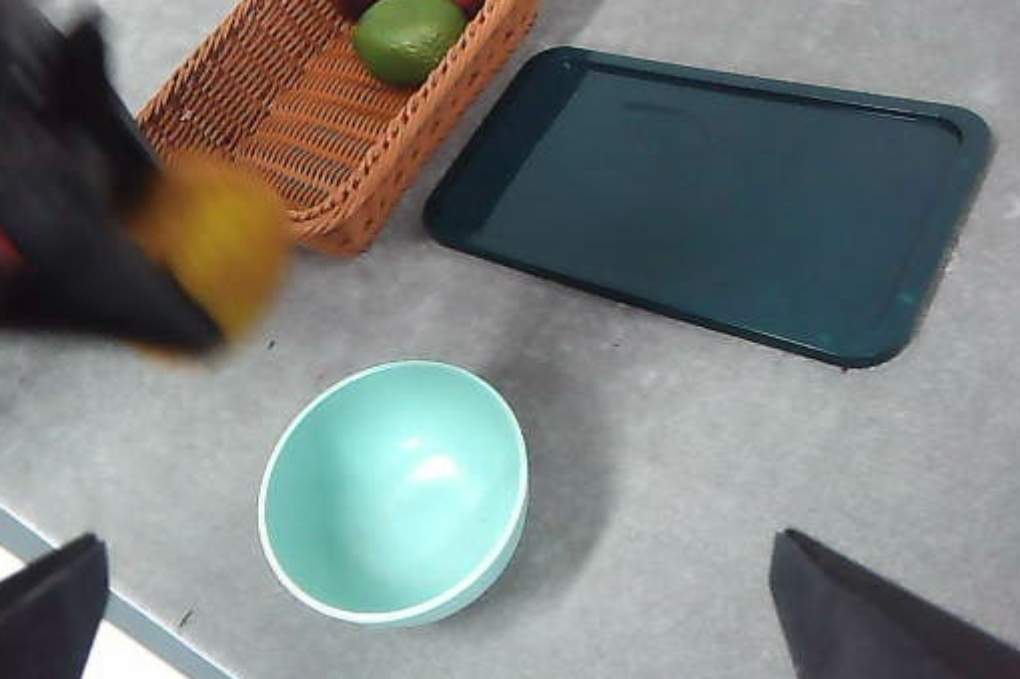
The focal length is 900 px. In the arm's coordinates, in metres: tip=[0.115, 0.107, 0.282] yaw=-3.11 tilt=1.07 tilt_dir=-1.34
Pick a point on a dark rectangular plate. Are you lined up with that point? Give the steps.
Dark rectangular plate: at (716, 197)
Going straight down, the gripper lands: below the picture
Offset right in the picture ≈ 0.067 m
Offset up in the picture ≈ 0.305 m
Picture right, in the arm's axes = (cos(yaw), sin(yaw)) = (cos(-3.11), sin(-3.11)) = (-1.000, -0.032)
Picture up, in the arm's axes = (-sin(yaw), cos(yaw)) = (0.032, -1.000)
Move = offset right × picture right + offset up × picture up = 0.067 × (-1.000, -0.032) + 0.305 × (0.032, -1.000) = (-0.057, -0.307) m
New position = tip + move = (0.115, 0.107) + (-0.057, -0.307) = (0.058, -0.200) m
Distance to move = √((-0.057)² + (-0.307)²) = 0.312 m
Lined up (within 0.02 m)? 0.312 ≥ 0.02, so no
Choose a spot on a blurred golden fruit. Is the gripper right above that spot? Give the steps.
Blurred golden fruit: at (207, 247)
Going straight down, the gripper lands: below the picture
Offset right in the picture ≈ -0.091 m
Offset up in the picture ≈ 0.134 m
Picture right, in the arm's axes = (cos(yaw), sin(yaw)) = (cos(-3.11), sin(-3.11)) = (-1.000, -0.032)
Picture up, in the arm's axes = (-sin(yaw), cos(yaw)) = (0.032, -1.000)
Move = offset right × picture right + offset up × picture up = -0.091 × (-1.000, -0.032) + 0.134 × (0.032, -1.000) = (0.095, -0.131) m
New position = tip + move = (0.115, 0.107) + (0.095, -0.131) = (0.210, -0.024) m
Distance to move = √(0.095² + (-0.131)²) = 0.162 m
Lined up (within 0.02 m)? 0.162 ≥ 0.02, so no
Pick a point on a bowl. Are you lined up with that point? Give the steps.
Bowl: at (395, 491)
Going straight down, the gripper lands: below the picture
Offset right in the picture ≈ -0.111 m
Offset up in the picture ≈ 0.161 m
Picture right, in the arm's axes = (cos(yaw), sin(yaw)) = (cos(-3.11), sin(-3.11)) = (-1.000, -0.032)
Picture up, in the arm's axes = (-sin(yaw), cos(yaw)) = (0.032, -1.000)
Move = offset right × picture right + offset up × picture up = -0.111 × (-1.000, -0.032) + 0.161 × (0.032, -1.000) = (0.116, -0.157) m
New position = tip + move = (0.115, 0.107) + (0.116, -0.157) = (0.231, -0.050) m
Distance to move = √(0.116² + (-0.157)²) = 0.195 m
Lined up (within 0.02 m)? 0.195 ≥ 0.02, so no
